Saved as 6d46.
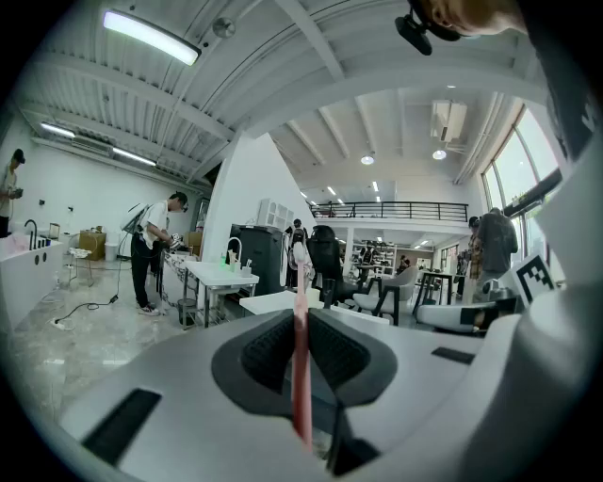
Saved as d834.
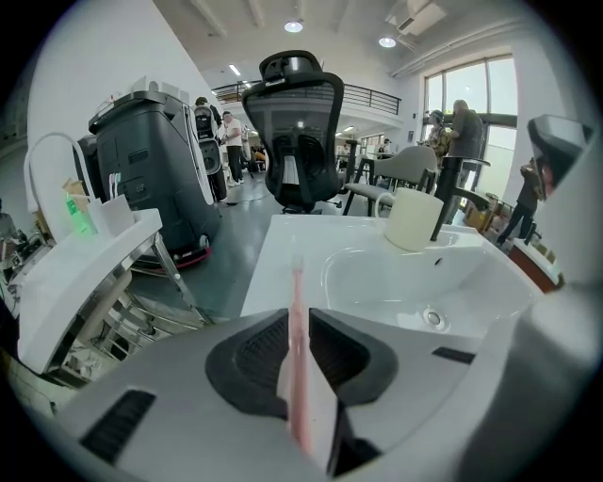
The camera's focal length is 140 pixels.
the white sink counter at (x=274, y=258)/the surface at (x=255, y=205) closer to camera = The white sink counter at (x=274, y=258)
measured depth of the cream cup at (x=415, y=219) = 0.20 m
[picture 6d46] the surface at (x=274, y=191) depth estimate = 3.51 m
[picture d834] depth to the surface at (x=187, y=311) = 0.56 m
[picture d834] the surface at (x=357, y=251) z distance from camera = 0.23 m
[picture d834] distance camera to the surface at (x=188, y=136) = 0.65 m
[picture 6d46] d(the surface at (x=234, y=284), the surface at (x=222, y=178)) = 1.41 m
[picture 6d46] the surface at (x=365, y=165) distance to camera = 6.23 m
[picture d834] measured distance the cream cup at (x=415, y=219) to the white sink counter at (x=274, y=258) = 0.24 m
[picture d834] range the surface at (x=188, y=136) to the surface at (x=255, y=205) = 1.14 m
